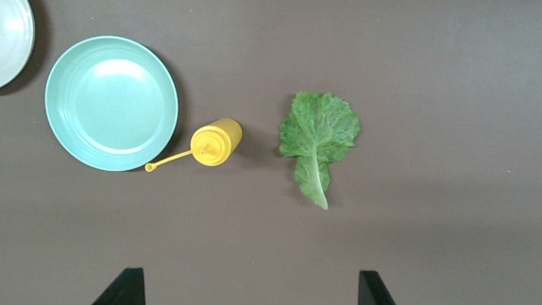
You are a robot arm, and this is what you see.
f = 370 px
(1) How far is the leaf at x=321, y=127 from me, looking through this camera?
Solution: The depth is 540 millimeters.
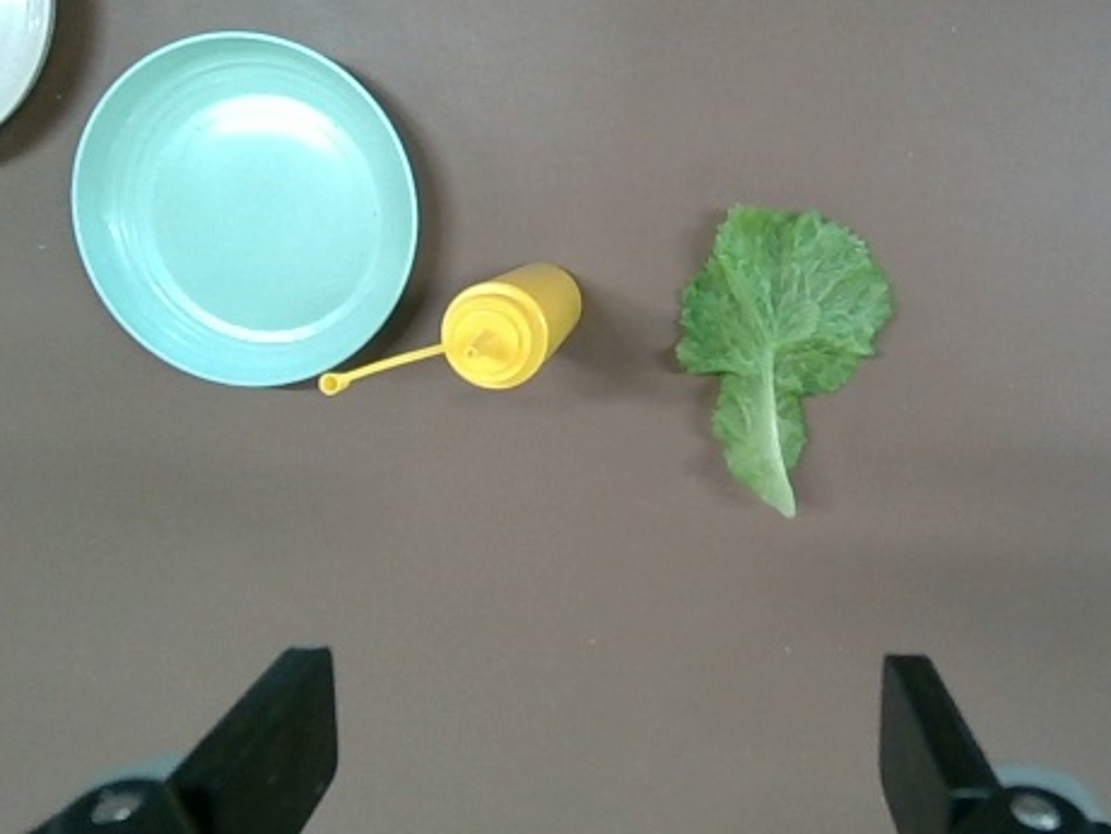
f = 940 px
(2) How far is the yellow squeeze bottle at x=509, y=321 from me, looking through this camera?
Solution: The depth is 398 millimeters.
